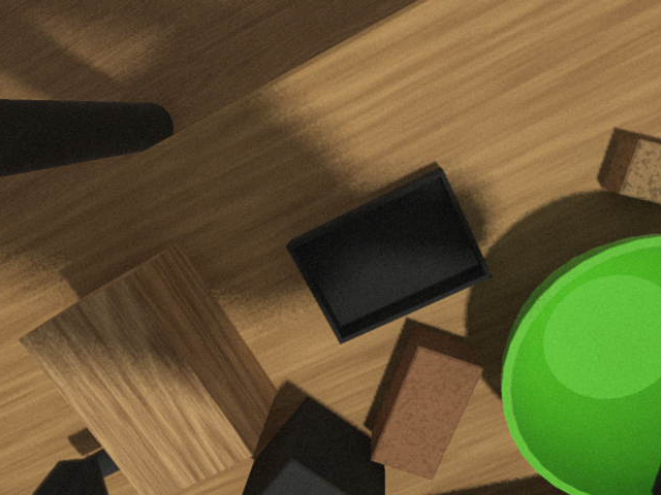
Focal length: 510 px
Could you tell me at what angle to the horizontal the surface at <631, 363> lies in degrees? ~0°
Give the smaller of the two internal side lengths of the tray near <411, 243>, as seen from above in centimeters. ~4 cm
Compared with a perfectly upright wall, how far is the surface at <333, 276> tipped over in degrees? ~90°
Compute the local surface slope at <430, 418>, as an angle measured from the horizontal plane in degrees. ~0°
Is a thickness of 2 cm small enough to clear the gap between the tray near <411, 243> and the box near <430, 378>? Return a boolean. False
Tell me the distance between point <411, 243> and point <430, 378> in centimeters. ~5 cm
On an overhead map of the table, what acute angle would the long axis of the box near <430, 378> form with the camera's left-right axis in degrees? ~72°
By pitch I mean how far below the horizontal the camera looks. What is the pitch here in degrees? ~74°
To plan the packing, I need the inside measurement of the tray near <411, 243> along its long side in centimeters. ~6 cm
